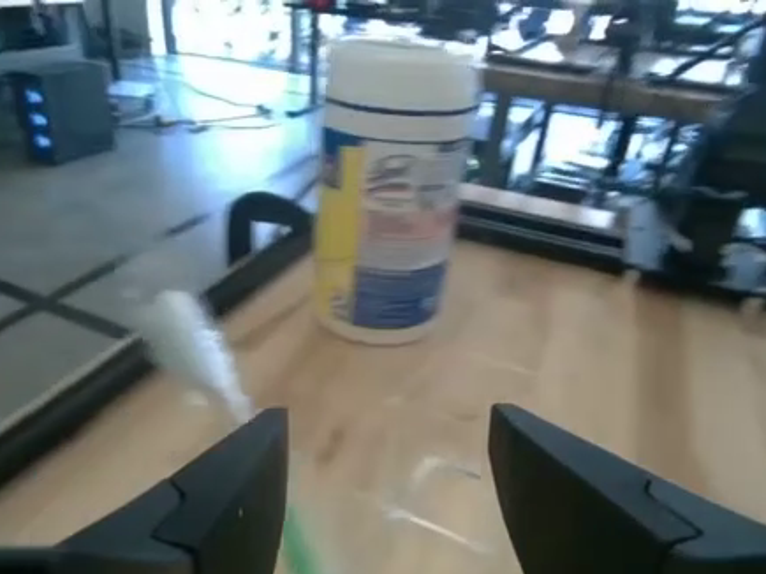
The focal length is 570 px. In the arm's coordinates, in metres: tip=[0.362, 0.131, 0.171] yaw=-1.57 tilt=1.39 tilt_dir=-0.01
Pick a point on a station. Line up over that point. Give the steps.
Station: pixel (432, 497)
Spot straight below the gripper: below the picture
Gap right in the picture ≈ 0.051 m
Gap up in the picture ≈ 0.150 m
Picture right, in the arm's axes = (cos(yaw), sin(yaw)) = (cos(-1.57), sin(-1.57)) = (0.001, -1.000)
Picture up, in the arm's axes = (-sin(yaw), cos(yaw)) = (1.000, 0.001)
Move = gap right × picture right + gap up × picture up = 0.051 × (0.001, -1.000) + 0.150 × (1.000, 0.001) = (0.150, -0.051) m
New position = tip + move = (0.362, 0.131) + (0.150, -0.051) = (0.512, 0.080) m
Distance to move = √(0.150² + (-0.051)²) = 0.158 m
Lined up before the move (within 0.02 m)? 0.158 ≥ 0.02, so no
